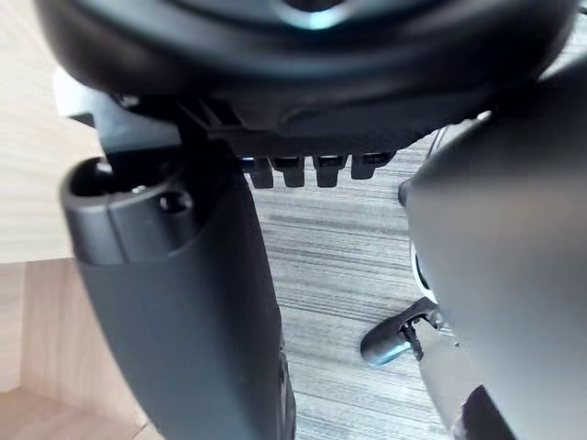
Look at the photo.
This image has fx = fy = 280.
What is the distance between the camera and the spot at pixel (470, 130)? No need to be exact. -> 0.06 m
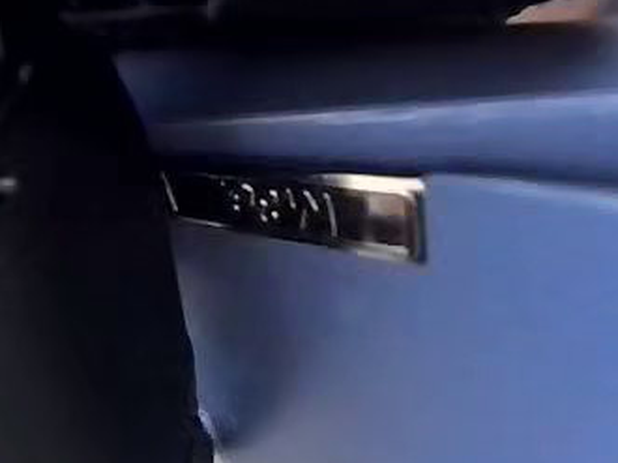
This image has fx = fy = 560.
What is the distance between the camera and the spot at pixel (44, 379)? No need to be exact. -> 0.06 m
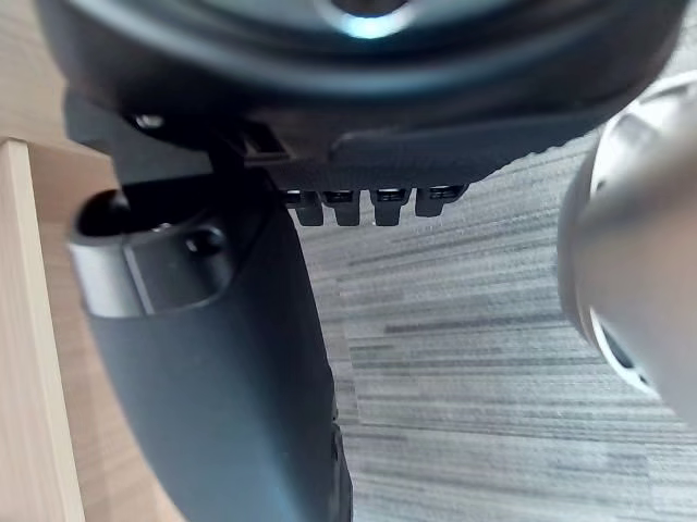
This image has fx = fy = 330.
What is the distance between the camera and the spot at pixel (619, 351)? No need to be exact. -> 0.19 m
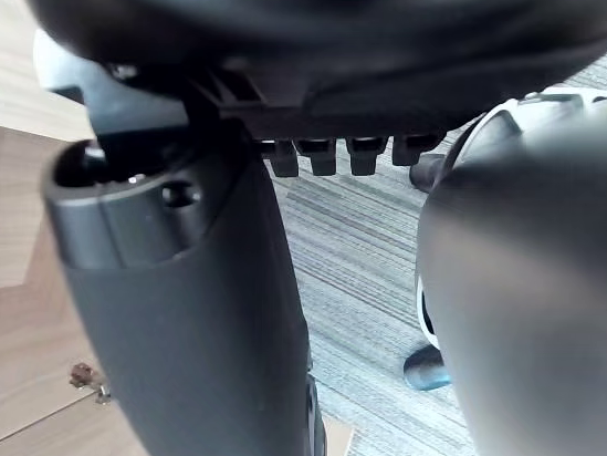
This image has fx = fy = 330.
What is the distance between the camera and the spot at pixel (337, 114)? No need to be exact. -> 0.06 m
